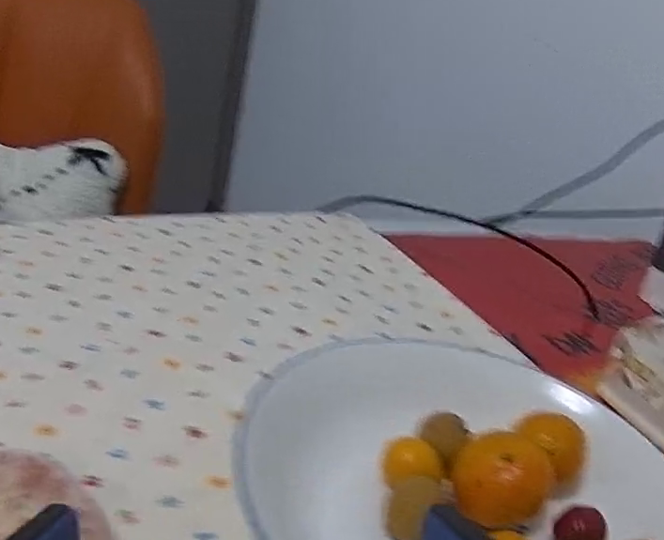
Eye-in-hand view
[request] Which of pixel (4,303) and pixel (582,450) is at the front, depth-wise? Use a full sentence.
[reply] Out of pixel (4,303) and pixel (582,450), closest to the camera is pixel (582,450).
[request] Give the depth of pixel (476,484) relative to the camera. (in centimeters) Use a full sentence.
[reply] From the lens, pixel (476,484) is about 26.9 centimeters away.
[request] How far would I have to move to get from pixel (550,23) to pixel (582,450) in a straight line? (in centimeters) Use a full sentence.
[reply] Measured point to point, pixel (550,23) and pixel (582,450) are 87.7 centimeters apart.
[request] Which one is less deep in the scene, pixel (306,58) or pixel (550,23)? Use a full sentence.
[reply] Measured from the camera, the closer of pixel (306,58) and pixel (550,23) is pixel (550,23).
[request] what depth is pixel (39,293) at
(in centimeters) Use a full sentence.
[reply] From where the picture was taken, pixel (39,293) is about 39.2 centimeters away.
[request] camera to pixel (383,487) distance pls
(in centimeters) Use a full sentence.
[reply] The image puts pixel (383,487) at a depth of 29.1 centimeters.
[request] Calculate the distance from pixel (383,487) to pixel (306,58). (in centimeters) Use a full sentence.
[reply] The real-world distance between pixel (383,487) and pixel (306,58) is approximately 143.0 centimeters.
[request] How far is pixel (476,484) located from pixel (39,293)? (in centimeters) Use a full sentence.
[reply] Pixel (39,293) lies at a distance from pixel (476,484) of about 27.4 centimeters.
